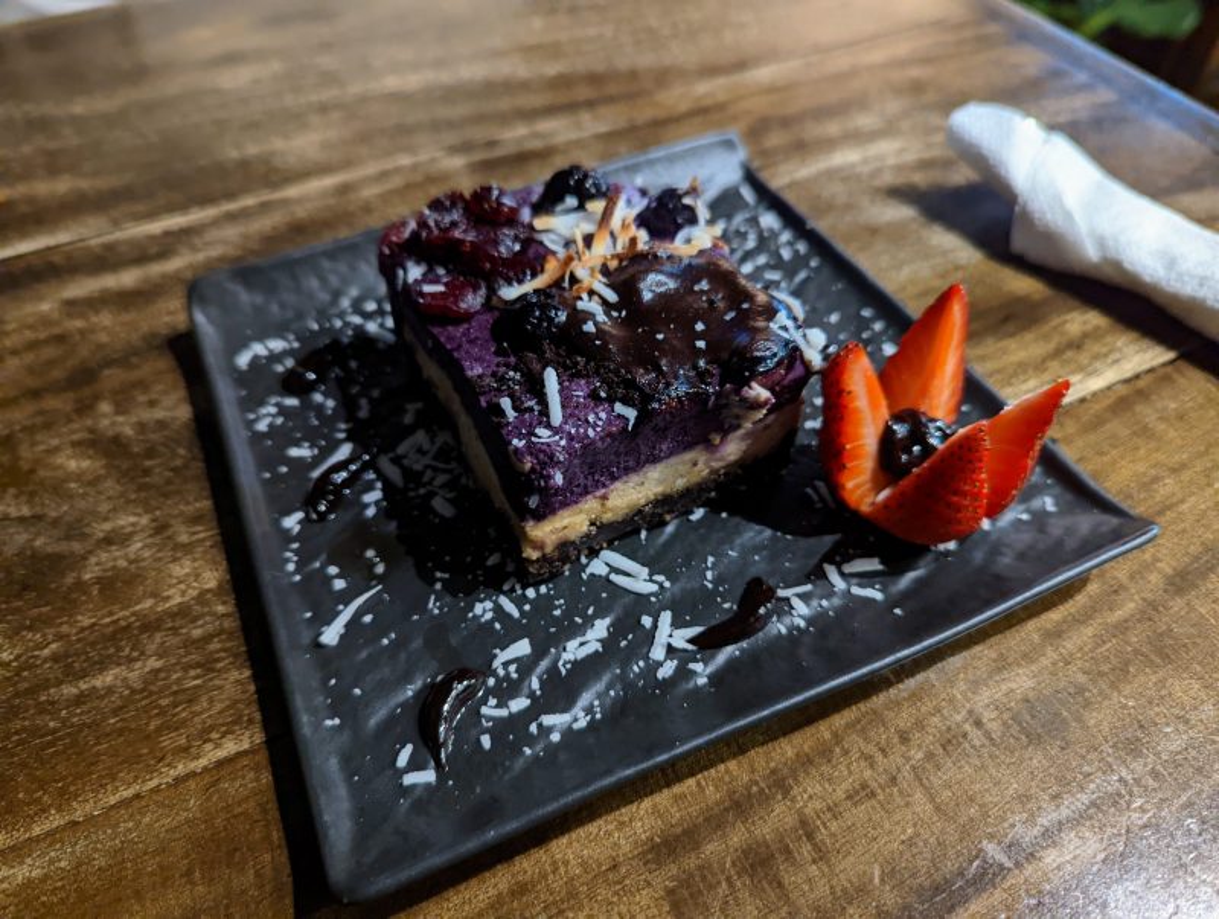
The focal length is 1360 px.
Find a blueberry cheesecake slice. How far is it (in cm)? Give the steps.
Pixel: (593, 352)
Endpoints: (389, 227), (761, 456)
Size in pixels = √((761 − 389)² + (456 − 227)²) = 437 px
Physical size ≈ 10.1 cm
Distance from the camera = focal length × physical size / size in pixels = 1360 × 10.1 / 437 = 31.4 cm
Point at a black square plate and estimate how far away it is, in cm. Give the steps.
Pixel: (572, 614)
Endpoints: (259, 576), (1151, 531)
Size in pixels = √((1151 − 259)² + (576 − 531)²) = 893 px
Physical size ≈ 20.2 cm
Distance from the camera = focal length × physical size / size in pixels = 1360 × 20.2 / 893 = 30.8 cm
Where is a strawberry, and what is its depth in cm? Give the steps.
Pixel: (937, 398)
Endpoints: (849, 343), (995, 514)
Size in pixels = √((995 − 849)² + (514 − 343)²) = 225 px
Physical size ≈ 5.2 cm
Distance from the camera = focal length × physical size / size in pixels = 1360 × 5.2 / 225 = 31.4 cm
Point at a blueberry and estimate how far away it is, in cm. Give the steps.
Pixel: (570, 186)
Endpoints: (534, 203), (604, 179)
Size in pixels = √((604 − 534)² + (203 − 179)²) = 74 px
Physical size ≈ 1.9 cm
Distance from the camera = focal length × physical size / size in pixels = 1360 × 1.9 / 74 = 34.9 cm
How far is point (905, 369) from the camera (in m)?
0.33
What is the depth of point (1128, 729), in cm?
28.6
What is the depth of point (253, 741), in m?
0.28
